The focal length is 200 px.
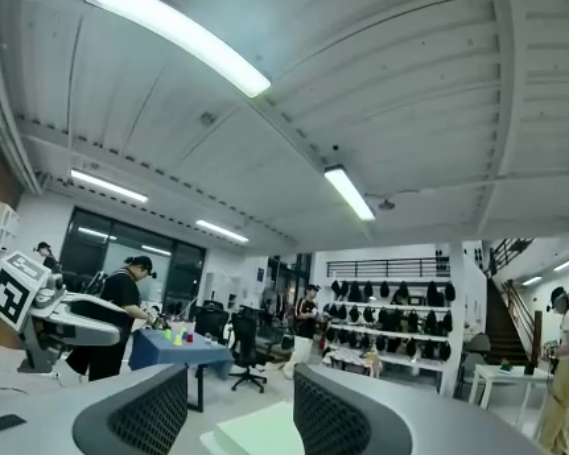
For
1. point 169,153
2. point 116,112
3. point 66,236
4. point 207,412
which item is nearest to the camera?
point 207,412

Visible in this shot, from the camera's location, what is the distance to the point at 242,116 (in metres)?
1.846

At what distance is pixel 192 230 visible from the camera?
480.5 cm

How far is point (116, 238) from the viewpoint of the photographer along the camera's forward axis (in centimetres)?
362.5

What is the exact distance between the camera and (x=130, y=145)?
2.084 m

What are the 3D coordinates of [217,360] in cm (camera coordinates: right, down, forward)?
(-57.4, 118.8, 146.5)

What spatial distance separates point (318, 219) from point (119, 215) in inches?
168.98

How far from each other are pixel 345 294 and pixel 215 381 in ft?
8.365

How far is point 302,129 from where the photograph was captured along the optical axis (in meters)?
1.975

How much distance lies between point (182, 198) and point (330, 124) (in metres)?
2.379

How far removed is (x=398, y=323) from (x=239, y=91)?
3.435 metres

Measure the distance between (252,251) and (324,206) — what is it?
2541 mm

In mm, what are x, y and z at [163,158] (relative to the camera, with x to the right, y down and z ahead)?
(-1580, -993, 2390)

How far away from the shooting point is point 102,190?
3.067m

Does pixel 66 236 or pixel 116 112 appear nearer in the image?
pixel 116 112

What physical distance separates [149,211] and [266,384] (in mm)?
4264

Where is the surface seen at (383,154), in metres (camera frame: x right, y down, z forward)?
(1.082, -0.805, 2.155)

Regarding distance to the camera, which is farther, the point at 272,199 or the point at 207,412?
the point at 272,199

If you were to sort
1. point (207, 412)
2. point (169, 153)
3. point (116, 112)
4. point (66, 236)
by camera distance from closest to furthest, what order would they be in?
1. point (207, 412)
2. point (116, 112)
3. point (169, 153)
4. point (66, 236)

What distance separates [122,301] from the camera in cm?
111.4

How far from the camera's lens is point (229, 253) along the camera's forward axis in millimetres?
5350

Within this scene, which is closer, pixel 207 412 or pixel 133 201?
pixel 207 412

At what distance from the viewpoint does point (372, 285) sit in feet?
10.603
